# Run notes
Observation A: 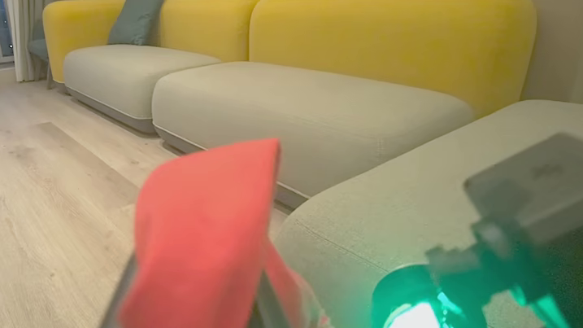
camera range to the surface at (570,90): 1.44 metres
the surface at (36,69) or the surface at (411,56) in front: The surface at (411,56)
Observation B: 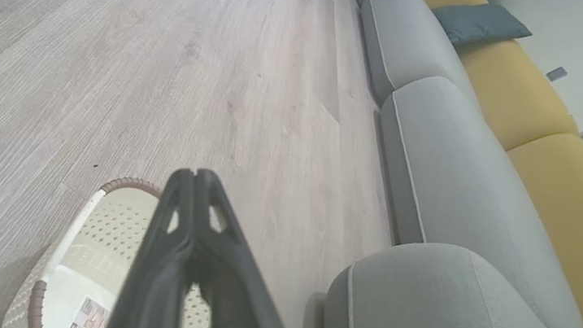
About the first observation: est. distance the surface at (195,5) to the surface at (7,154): 1.35 metres
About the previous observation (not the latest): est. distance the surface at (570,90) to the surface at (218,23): 1.57 metres
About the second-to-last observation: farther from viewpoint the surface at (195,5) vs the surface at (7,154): The surface at (195,5)
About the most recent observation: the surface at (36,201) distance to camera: 0.49 metres
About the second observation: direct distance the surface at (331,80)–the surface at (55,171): 1.37 metres
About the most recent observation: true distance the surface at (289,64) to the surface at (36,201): 1.10 metres
